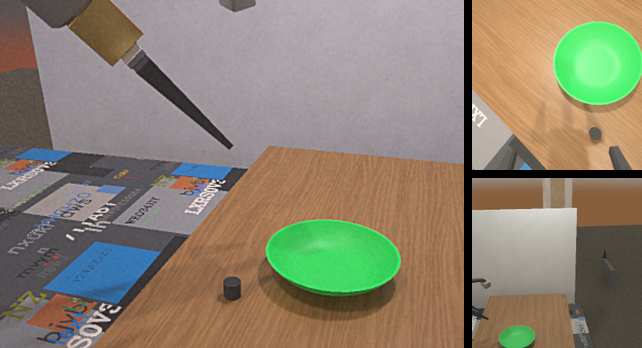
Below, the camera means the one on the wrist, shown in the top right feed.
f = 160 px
> Say the depth of the bowl @ <598, 63>.
~11.4 inches
> How far off is the cap @ <595, 133> from whoever took this picture?
~10.0 inches
> Does the point at <531, 119> or the point at <502, 2> sit farther from the camera?
the point at <502, 2>
> From the camera, how far is the point at <513, 52>?
~12.9 inches
